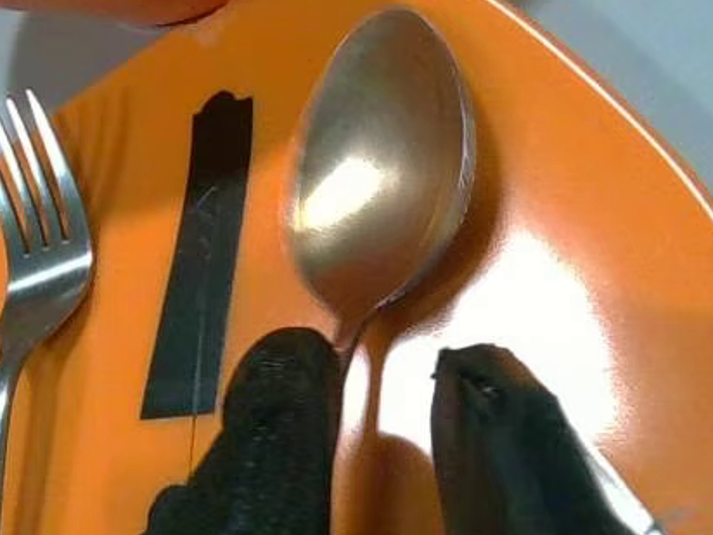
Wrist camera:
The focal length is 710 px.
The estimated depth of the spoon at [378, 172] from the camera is 11.4 centimetres.
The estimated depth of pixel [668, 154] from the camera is 10.5 centimetres.
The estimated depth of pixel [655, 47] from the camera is 11.9 centimetres.
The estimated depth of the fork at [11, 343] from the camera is 15.1 centimetres.
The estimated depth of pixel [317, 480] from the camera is 7.0 centimetres.
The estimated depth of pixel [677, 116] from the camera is 11.2 centimetres.
